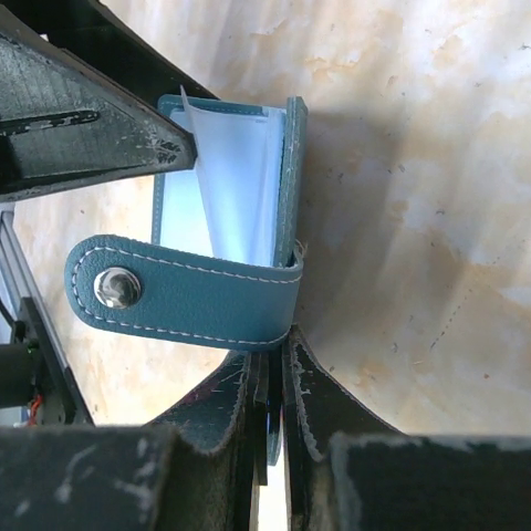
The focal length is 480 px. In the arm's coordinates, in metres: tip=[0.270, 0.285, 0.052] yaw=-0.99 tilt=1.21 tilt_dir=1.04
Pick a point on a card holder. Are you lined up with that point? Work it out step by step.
Card holder: at (200, 287)
Where the gripper would land if lowered straight down: (358, 334)
Offset right in the picture ≈ 0.022 m (as if seen from straight overhead; perspective puts the point's pixel left of the landing spot)
Offset up in the picture ≈ 0.010 m
Picture right, in the arm's axes = (cos(yaw), sin(yaw)) = (cos(-0.99), sin(-0.99)) = (0.549, -0.836)
Picture up, in the arm's axes = (-sin(yaw), cos(yaw)) = (0.836, 0.549)
Move = offset right × picture right + offset up × picture up = 0.022 × (0.549, -0.836) + 0.010 × (0.836, 0.549) = (0.020, -0.013) m
New position = tip + move = (0.270, 0.285) + (0.020, -0.013) = (0.290, 0.272) m
Length of the move = √(0.020² + (-0.013)²) = 0.024 m
Lined up (within 0.02 m)? 0.024 ≥ 0.02, so no
